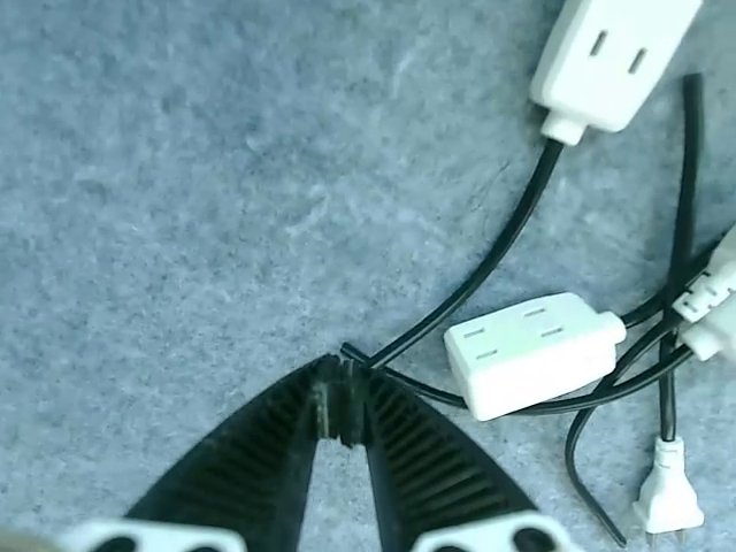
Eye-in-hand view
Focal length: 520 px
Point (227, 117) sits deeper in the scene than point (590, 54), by 22mm.
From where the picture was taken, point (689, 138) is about 161mm away.
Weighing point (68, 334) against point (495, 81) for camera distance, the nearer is point (495, 81).
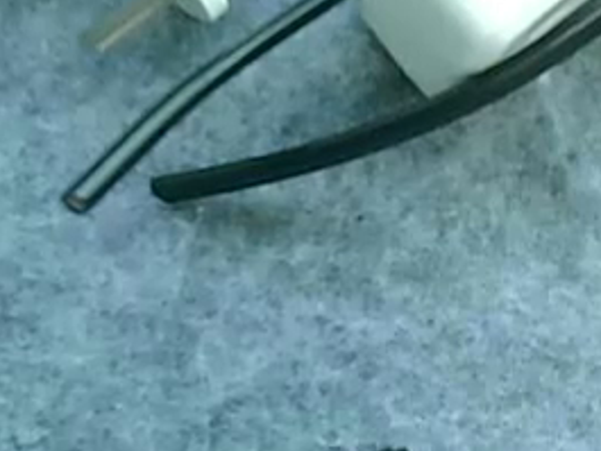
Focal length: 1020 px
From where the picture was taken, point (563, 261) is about 148mm away.
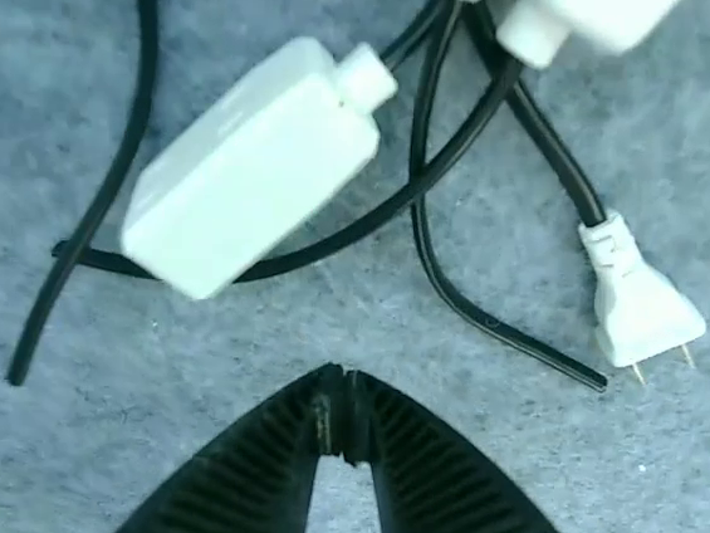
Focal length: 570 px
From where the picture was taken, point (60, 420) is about 218mm away.
